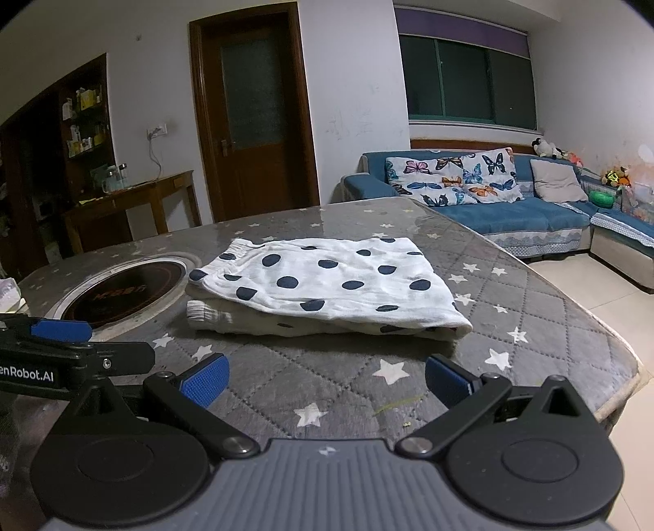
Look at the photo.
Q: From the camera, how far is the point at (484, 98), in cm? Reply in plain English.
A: Somewhere near 229 cm.
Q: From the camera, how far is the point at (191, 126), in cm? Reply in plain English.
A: Somewhere near 197 cm.
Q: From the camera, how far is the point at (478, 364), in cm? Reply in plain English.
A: Somewhere near 20 cm.
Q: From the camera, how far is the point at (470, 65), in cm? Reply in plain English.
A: Somewhere near 217 cm.
